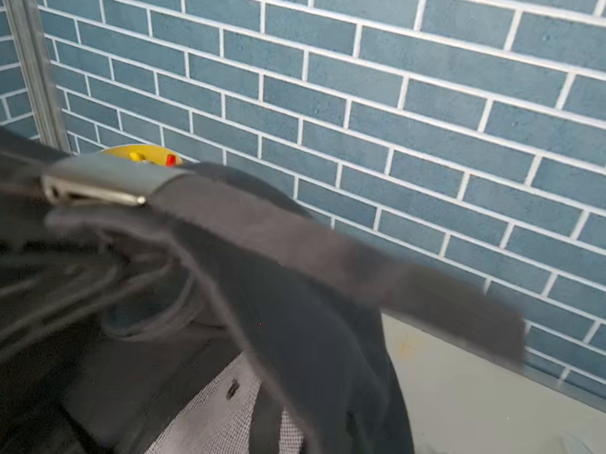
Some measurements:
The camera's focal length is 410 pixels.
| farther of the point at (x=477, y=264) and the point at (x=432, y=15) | The point at (x=477, y=264). |
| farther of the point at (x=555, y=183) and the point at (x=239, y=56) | The point at (x=239, y=56). |
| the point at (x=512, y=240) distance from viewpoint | 48.5 cm. |
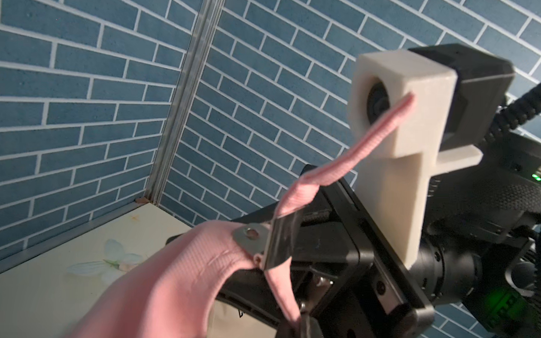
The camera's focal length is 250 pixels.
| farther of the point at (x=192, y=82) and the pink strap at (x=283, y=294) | The point at (x=192, y=82). |
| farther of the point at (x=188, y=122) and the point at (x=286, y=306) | The point at (x=188, y=122). |
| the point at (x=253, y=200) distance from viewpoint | 70.1 cm. |
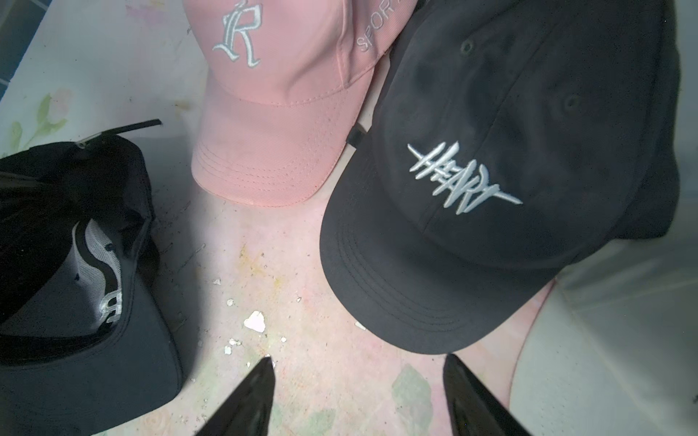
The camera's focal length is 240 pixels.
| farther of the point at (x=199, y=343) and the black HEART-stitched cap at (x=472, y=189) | The point at (x=199, y=343). |
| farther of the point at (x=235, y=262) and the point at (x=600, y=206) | The point at (x=235, y=262). |
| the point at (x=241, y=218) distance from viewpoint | 24.2 cm. |
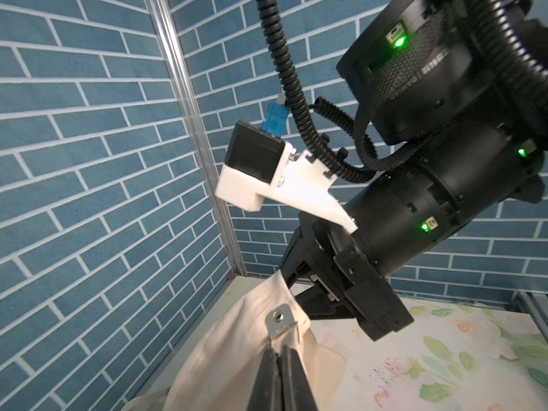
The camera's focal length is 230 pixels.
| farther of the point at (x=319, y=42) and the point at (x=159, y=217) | The point at (x=159, y=217). |
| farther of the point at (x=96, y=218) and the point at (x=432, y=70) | The point at (x=96, y=218). |
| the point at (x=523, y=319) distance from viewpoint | 43.7 cm. |
